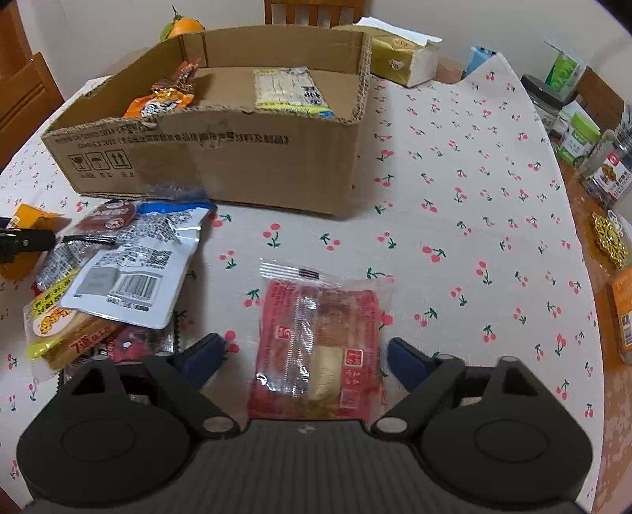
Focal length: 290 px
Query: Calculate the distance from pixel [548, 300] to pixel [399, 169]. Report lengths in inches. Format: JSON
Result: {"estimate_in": 6.5}
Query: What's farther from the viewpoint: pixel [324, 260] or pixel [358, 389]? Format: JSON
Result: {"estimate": "pixel [324, 260]"}
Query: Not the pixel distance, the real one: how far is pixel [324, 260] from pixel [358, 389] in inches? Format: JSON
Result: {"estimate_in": 3.4}
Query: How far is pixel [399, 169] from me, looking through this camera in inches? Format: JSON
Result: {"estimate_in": 9.0}
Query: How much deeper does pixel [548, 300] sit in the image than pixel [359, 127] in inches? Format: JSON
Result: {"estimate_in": 1.5}
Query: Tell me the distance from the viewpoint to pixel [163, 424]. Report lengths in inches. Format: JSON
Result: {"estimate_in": 2.1}
